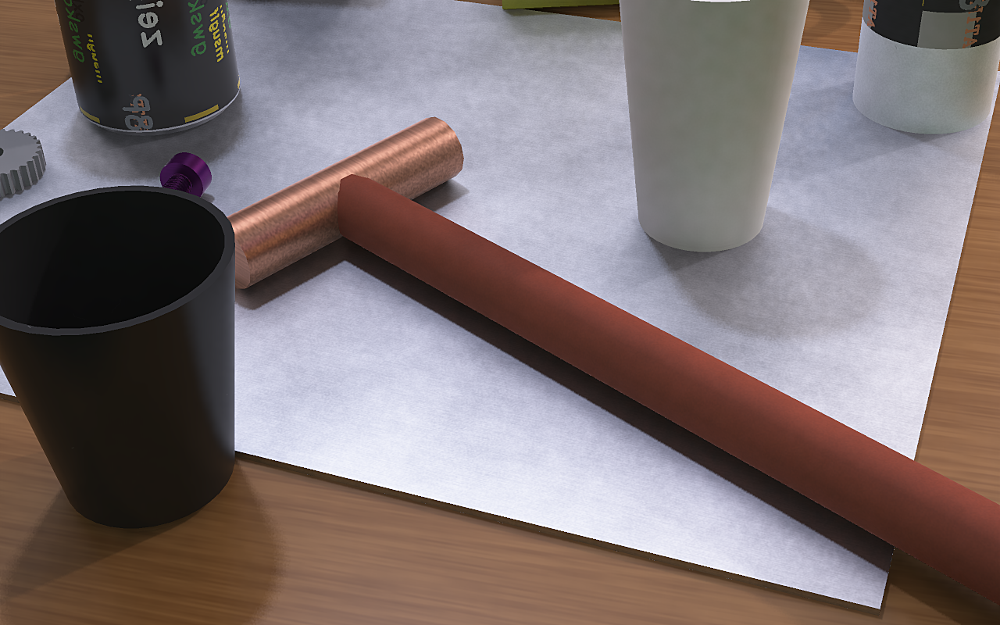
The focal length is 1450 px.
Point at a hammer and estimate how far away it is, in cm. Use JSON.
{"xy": [618, 349], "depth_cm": 47.4}
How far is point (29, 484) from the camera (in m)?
0.467
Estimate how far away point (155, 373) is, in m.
0.405
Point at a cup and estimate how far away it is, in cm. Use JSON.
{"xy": [135, 379], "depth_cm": 40.3}
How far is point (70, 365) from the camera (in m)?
0.395
